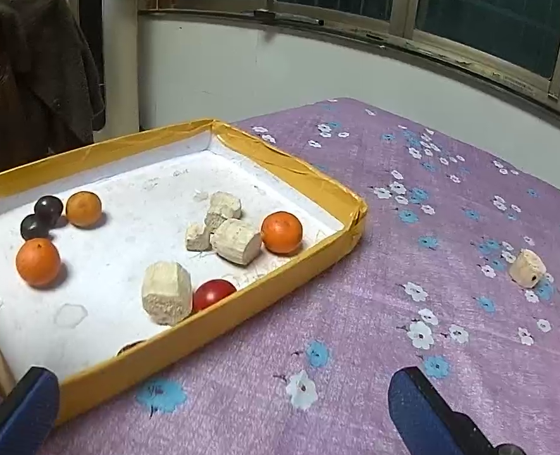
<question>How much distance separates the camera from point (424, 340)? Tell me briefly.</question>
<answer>The estimated depth of point (424, 340) from the camera is 26.2 centimeters.</answer>
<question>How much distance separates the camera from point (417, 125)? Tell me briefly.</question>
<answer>The estimated depth of point (417, 125) from the camera is 68.2 centimeters.</answer>
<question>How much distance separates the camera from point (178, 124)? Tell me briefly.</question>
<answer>The estimated depth of point (178, 124) from the camera is 39.4 centimeters.</answer>
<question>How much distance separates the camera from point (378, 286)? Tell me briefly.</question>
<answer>The estimated depth of point (378, 286) from the camera is 30.4 centimeters.</answer>
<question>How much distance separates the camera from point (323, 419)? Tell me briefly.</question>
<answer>The estimated depth of point (323, 419) from the camera is 19.8 centimeters.</answer>
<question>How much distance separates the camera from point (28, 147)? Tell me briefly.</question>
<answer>The estimated depth of point (28, 147) from the camera is 85.1 centimeters.</answer>
